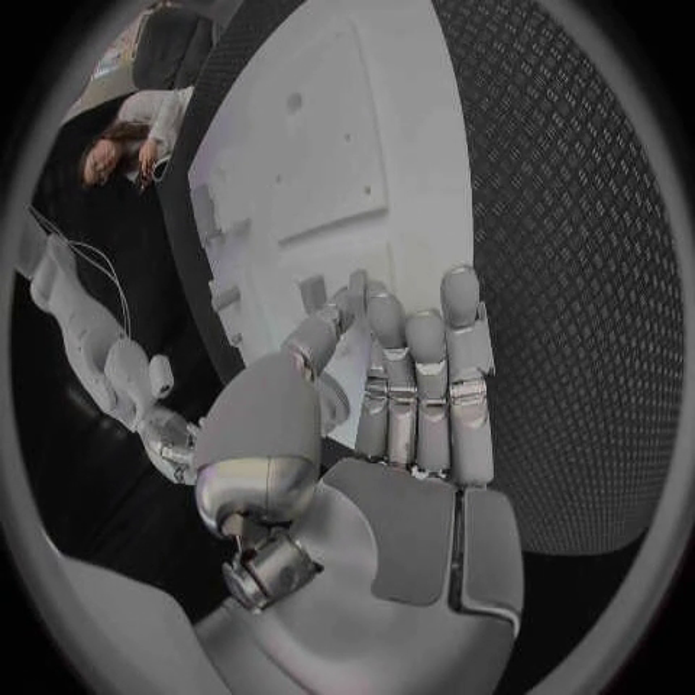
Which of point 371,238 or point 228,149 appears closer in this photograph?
point 371,238

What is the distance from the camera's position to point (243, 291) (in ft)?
0.76

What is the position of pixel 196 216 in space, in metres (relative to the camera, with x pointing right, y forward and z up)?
(-0.200, 0.188, 0.136)

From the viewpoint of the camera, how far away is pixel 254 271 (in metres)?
0.21

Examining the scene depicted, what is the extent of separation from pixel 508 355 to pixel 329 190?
15.1cm

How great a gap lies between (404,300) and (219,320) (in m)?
0.37

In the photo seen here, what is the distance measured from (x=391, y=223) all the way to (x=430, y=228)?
0.082ft

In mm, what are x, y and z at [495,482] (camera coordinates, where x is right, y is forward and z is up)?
(149, 152, -111)

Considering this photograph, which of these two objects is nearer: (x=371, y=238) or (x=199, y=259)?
(x=371, y=238)

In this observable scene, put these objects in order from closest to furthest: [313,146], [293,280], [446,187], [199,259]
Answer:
[446,187] < [313,146] < [293,280] < [199,259]

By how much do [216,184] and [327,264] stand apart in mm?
180

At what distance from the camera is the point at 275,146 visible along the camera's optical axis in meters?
0.12

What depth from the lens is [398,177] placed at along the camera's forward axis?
101 millimetres

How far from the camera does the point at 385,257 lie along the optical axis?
4.79 inches

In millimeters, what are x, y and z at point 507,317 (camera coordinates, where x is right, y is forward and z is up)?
(98, 101, 15)

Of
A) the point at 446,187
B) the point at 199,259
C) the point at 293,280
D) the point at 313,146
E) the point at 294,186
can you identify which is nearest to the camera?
the point at 446,187

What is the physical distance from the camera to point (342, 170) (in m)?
0.11

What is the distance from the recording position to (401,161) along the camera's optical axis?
9.5 cm

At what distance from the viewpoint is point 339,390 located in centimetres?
20.8

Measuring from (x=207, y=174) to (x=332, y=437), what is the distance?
351 millimetres

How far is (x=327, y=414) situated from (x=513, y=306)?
0.19m

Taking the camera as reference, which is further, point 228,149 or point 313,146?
point 228,149

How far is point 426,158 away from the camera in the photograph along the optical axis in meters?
0.09
